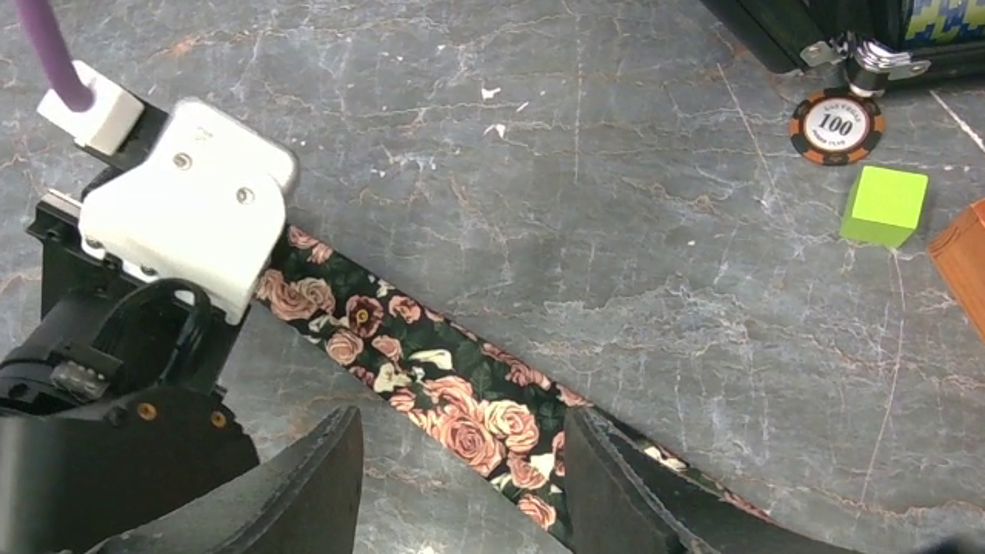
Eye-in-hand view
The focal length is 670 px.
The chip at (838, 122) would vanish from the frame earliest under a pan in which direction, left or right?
left

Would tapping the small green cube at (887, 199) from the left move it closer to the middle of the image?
no

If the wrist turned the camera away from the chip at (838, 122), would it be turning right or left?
left

